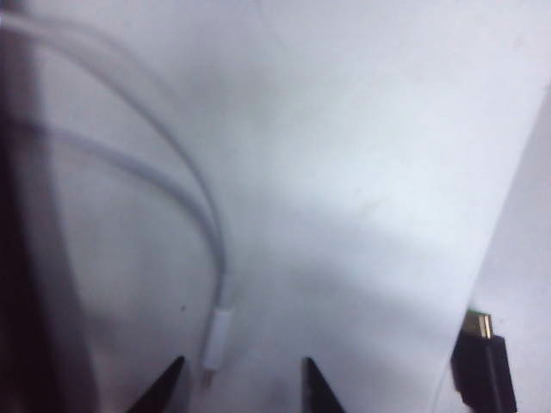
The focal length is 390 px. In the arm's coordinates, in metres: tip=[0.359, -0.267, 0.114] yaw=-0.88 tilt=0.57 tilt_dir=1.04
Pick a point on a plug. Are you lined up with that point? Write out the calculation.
Plug: pixel (217, 334)
Going straight down, the gripper lands at: (273, 330)
Offset right in the image ≈ -0.018 m
Offset up in the image ≈ -0.003 m
Image right, in the arm's axes = (cos(yaw), sin(yaw)) = (cos(-0.88), sin(-0.88)) = (0.637, -0.771)
Image up, in the arm's axes = (-sin(yaw), cos(yaw)) = (0.771, 0.637)
Move = offset right × image right + offset up × image up = -0.018 × (0.637, -0.771) + (-0.003) × (0.771, 0.637) = (-0.014, 0.012) m
Target = tip + move = (0.359, -0.267) + (-0.014, 0.012) = (0.345, -0.255) m
Distance to move = √((-0.014)² + 0.012²) = 0.018 m
Lined up (within 0.02 m)? 0.018 < 0.02, so yes
